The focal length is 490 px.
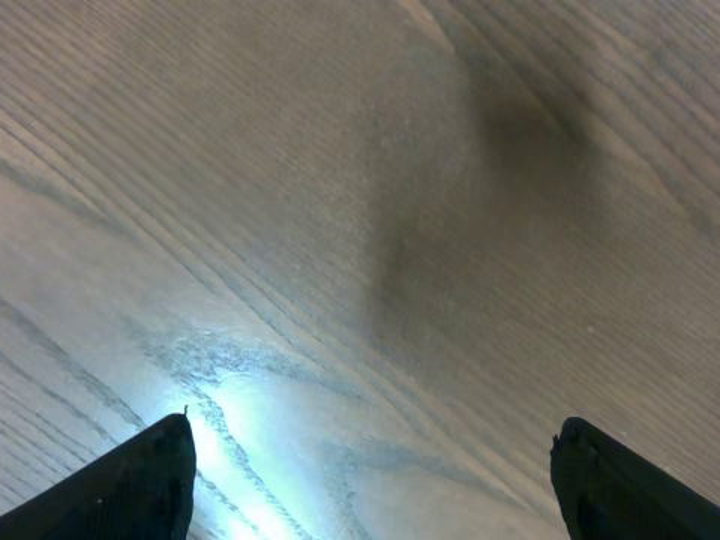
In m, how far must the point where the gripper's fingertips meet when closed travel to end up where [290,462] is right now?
0.173

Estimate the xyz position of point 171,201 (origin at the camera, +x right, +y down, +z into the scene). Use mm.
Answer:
(-98, -36, 256)

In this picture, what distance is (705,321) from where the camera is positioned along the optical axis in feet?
0.863

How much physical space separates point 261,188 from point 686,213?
0.236 meters

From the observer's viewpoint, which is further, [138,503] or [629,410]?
[629,410]

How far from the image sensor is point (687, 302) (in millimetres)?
263

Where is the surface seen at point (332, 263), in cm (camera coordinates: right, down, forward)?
(-1.4, -0.4, 25.8)

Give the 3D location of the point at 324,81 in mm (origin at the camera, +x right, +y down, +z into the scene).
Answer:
(-19, -102, 263)

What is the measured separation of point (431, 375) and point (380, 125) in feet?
0.449

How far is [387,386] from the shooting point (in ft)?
0.835

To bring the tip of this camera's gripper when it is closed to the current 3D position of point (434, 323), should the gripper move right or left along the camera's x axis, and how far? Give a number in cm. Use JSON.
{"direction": "right", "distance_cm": 3.7}

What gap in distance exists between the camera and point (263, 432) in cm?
25.1

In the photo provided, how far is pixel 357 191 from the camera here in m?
0.260

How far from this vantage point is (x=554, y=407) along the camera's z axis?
0.257 meters

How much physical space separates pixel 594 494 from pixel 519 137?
22.3 cm

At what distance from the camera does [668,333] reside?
26.2 cm

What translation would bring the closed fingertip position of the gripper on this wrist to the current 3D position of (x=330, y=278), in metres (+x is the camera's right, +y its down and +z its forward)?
(-0.017, -0.030, 0.162)

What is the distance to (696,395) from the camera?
10.25 inches

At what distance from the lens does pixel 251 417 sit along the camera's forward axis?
0.251 m

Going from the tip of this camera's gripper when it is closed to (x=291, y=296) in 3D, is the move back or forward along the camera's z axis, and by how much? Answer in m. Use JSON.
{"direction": "forward", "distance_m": 0.160}

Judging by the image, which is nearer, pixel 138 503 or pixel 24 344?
pixel 138 503

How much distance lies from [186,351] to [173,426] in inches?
6.81

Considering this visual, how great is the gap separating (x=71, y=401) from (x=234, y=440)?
0.278 feet

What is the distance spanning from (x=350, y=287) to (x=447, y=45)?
0.144m
